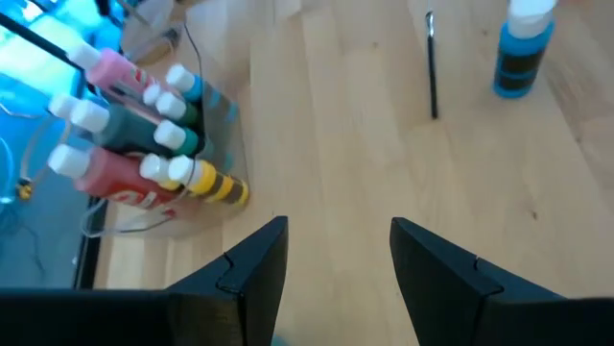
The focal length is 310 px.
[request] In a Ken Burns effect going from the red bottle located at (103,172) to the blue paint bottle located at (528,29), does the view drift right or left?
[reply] Right
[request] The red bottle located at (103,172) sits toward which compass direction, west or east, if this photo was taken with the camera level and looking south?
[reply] East
